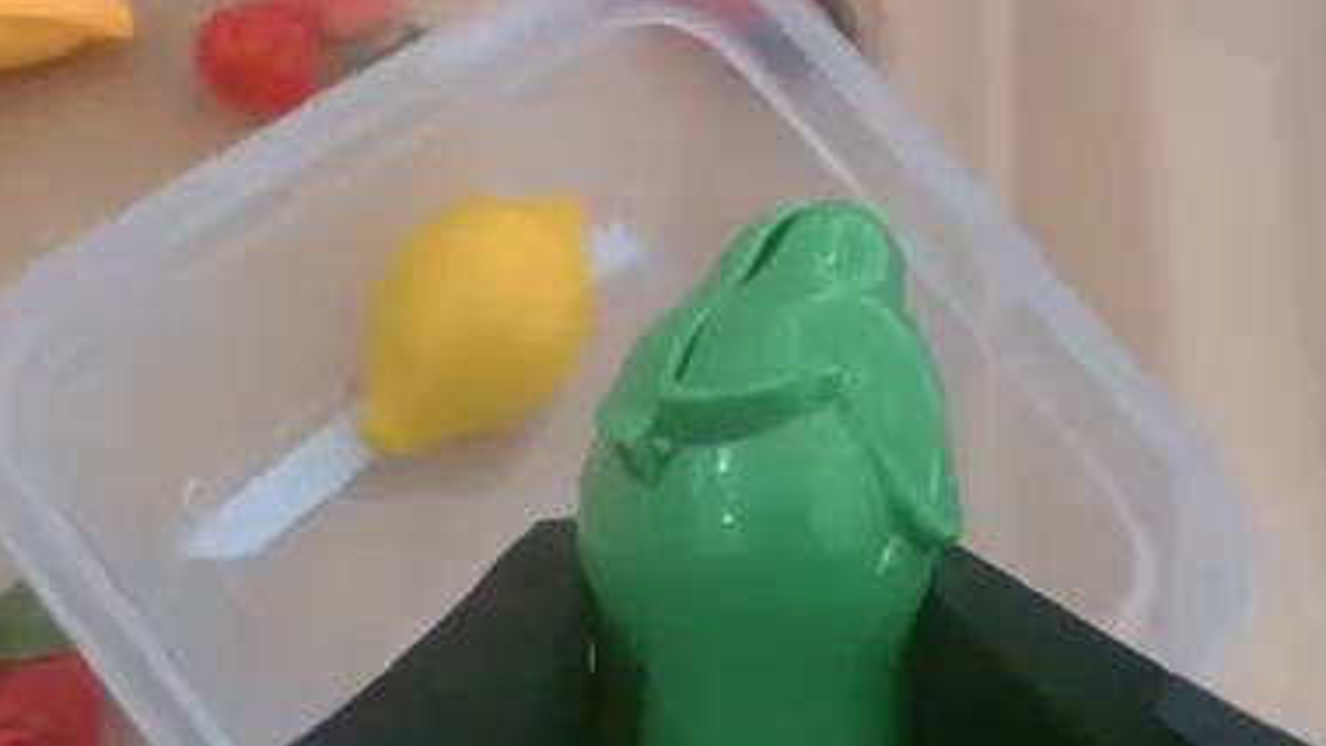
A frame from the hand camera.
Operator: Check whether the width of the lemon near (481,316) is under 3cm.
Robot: Nope.
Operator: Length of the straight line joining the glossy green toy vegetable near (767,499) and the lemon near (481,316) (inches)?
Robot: Approx. 5.4in.
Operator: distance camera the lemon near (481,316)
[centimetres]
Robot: Approx. 21.6cm.
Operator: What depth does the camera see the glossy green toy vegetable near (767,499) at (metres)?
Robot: Approx. 0.086m.
